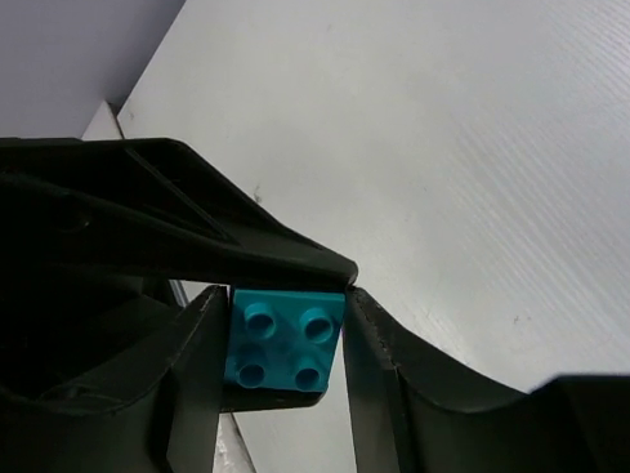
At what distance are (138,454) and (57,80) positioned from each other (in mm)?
683

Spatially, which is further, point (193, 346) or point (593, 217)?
point (593, 217)

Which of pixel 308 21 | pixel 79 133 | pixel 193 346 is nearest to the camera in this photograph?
pixel 193 346

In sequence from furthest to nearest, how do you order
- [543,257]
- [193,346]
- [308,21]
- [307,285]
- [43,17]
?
[43,17]
[308,21]
[543,257]
[307,285]
[193,346]

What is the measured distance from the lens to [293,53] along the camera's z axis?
0.462 m

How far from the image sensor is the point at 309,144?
0.437 meters

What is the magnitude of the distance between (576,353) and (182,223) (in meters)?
0.247

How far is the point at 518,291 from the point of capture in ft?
1.036

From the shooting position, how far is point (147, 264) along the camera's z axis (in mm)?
125

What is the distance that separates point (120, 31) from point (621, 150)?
567 mm

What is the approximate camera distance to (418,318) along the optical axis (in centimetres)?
35.6

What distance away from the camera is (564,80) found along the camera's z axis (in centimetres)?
31.0

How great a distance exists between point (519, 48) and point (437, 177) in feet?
0.316

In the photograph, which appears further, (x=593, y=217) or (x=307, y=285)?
(x=593, y=217)

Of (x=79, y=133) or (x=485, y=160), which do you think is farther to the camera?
(x=79, y=133)

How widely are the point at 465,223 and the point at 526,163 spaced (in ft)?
0.173

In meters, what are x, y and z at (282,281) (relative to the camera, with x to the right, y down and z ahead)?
(-0.009, 0.012, 0.139)

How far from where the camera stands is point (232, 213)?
0.161 m

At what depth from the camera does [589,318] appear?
29.0 centimetres

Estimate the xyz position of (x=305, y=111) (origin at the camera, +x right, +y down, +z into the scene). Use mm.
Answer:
(-8, -110, 444)

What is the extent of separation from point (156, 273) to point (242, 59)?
0.426m

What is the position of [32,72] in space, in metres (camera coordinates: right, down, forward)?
(-0.351, -0.204, 0.603)

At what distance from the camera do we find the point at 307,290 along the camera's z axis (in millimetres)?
143
